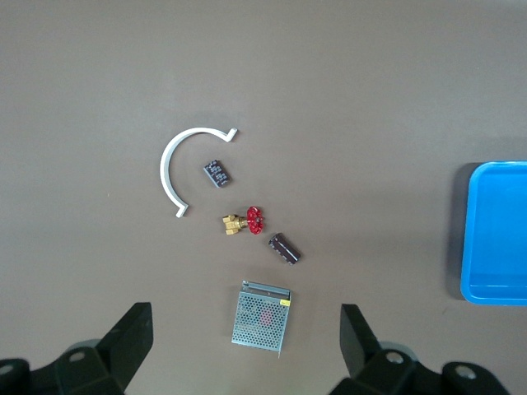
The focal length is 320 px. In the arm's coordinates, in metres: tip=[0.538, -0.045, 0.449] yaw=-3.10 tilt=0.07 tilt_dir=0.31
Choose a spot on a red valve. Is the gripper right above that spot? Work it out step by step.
Red valve: pixel (255, 220)
Where the gripper would land: (276, 207)
Offset right in the picture ≈ -0.038 m
Offset up in the picture ≈ -0.016 m
Picture right, in the arm's axes = (cos(yaw), sin(yaw)) = (cos(-3.10), sin(-3.10)) = (-0.999, -0.042)
Picture up, in the arm's axes = (-sin(yaw), cos(yaw)) = (0.042, -0.999)
Move = offset right × picture right + offset up × picture up = -0.038 × (-0.999, -0.042) + (-0.016) × (0.042, -0.999) = (0.037, 0.018) m
New position = tip + move = (0.538, -0.045) + (0.037, 0.018) = (0.575, -0.027) m
Length of the move = √(0.037² + 0.018²) = 0.041 m
Lined up (within 0.02 m)? 0.041 ≥ 0.02, so no
